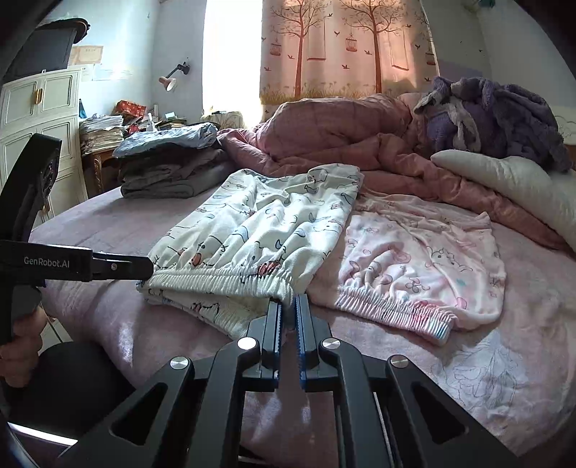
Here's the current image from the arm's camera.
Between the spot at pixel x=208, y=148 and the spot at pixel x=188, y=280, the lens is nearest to the spot at pixel x=188, y=280.
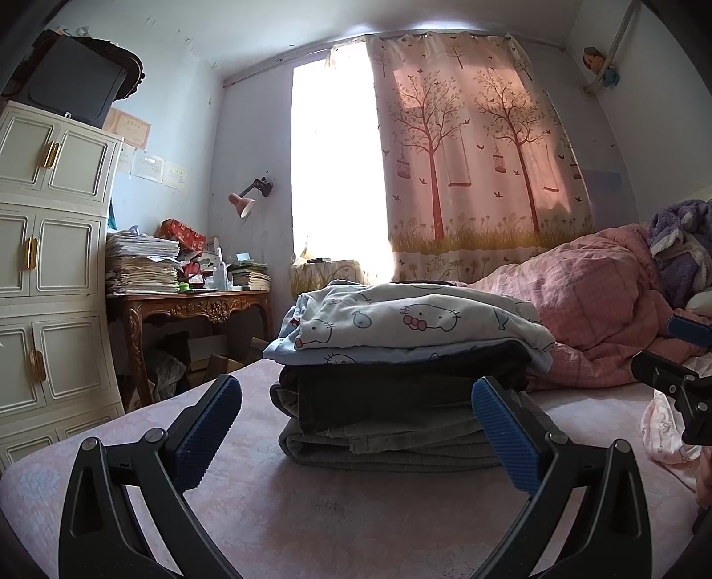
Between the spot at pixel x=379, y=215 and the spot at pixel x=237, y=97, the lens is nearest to the spot at pixel x=379, y=215.
